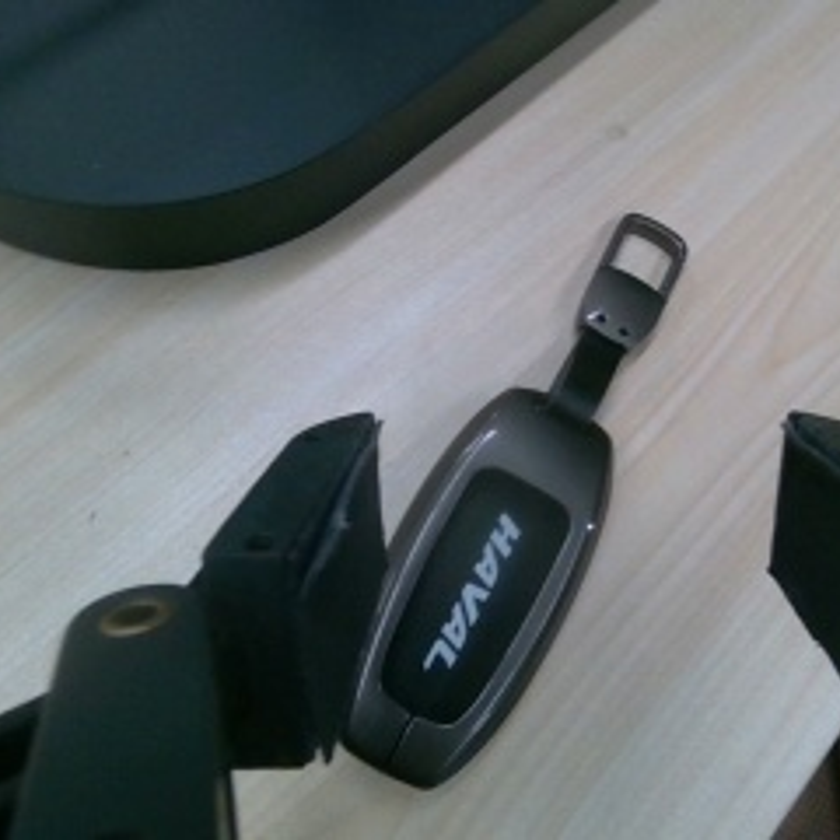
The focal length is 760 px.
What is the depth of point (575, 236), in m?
0.212
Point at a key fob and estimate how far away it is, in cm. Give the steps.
Location: (495, 537)
Edges: (442, 458), (596, 535)
Span in pixels = √((596 − 442)² + (535 − 458)²) = 172 px
Actual span ≈ 3.8 cm
Depth = focal length × actual span ÷ span in pixels = 760 × 3.8 ÷ 172 = 16.8 cm
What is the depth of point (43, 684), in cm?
15.6
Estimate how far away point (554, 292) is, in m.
0.205
